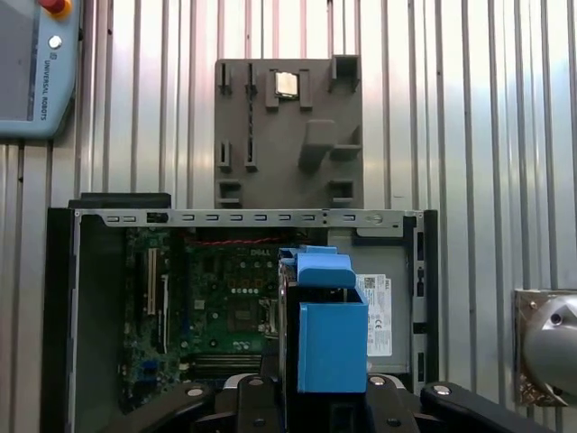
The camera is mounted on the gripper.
What depth does the camera see the teach pendant at [35, 72] at? [mm]
~473 mm.
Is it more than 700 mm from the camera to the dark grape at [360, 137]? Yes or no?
The camera can't see the dark grape from here.
how far the spot at [162, 162] from the spot at [356, 110]
[mm]
~286 mm.
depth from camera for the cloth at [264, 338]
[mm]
This photo doesn't show any cloth.
